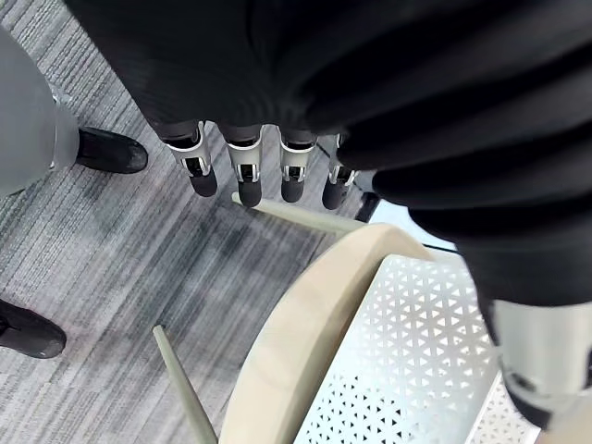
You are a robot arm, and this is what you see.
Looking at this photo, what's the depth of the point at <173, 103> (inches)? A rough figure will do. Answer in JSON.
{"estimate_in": 3}
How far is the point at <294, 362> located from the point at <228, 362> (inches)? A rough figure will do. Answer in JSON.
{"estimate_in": 21}
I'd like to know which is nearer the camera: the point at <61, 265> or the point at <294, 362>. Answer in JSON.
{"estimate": "point at <294, 362>"}
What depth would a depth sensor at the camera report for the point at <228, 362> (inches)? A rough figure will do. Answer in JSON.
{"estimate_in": 30}
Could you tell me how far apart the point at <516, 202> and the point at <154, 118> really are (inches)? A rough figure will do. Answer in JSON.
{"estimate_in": 4}
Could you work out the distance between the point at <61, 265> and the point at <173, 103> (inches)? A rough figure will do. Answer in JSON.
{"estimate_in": 24}
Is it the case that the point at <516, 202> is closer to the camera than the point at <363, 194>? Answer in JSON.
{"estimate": true}
